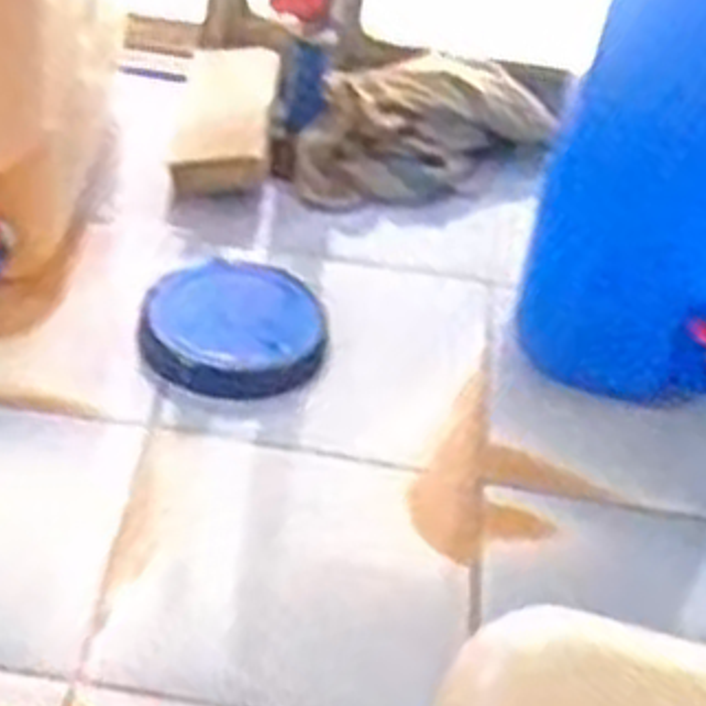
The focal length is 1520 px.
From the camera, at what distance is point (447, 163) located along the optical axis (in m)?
1.14

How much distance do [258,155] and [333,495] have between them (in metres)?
0.33

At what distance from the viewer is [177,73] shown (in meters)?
1.18

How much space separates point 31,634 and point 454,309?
0.44m

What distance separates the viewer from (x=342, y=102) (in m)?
1.13

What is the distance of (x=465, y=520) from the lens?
894 mm

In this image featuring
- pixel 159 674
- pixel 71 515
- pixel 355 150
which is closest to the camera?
pixel 159 674

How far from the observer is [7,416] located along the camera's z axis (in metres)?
0.91

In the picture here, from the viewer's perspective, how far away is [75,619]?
835 millimetres

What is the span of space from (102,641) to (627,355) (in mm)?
379

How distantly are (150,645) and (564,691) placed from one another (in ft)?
1.44

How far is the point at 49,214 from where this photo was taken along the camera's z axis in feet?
3.22

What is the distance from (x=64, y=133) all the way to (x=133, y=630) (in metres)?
0.33

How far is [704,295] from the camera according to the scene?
36.61 inches

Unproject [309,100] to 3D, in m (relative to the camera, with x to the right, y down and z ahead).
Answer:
(-0.033, -0.184, 1.123)

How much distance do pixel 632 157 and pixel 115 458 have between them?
13.83 inches

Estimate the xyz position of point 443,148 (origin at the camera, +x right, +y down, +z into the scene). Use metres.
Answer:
(0.065, -0.150, 1.141)

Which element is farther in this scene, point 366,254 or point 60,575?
point 366,254

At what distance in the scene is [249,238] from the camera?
112.1 centimetres

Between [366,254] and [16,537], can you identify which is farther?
[366,254]

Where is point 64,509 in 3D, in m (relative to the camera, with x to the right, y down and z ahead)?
(-0.168, 0.091, 0.874)

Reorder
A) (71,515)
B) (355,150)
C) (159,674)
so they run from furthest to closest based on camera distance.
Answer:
(355,150) → (71,515) → (159,674)
